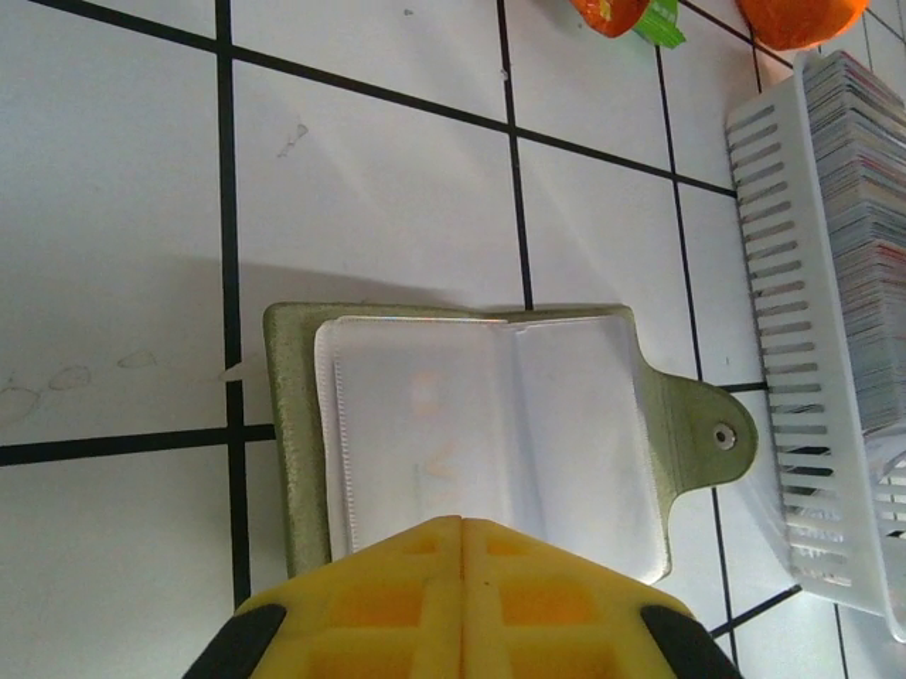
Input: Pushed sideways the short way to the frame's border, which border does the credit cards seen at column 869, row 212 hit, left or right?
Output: Right
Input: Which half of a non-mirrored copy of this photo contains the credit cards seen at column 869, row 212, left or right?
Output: Right
